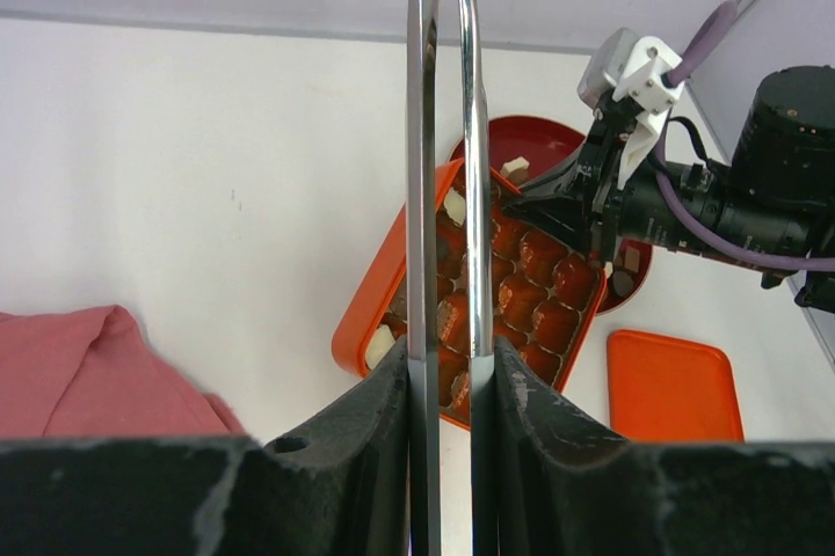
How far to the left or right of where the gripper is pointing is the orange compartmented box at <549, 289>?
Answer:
From here, 8.0 cm to the right.
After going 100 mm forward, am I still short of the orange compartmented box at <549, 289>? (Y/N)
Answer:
Y.
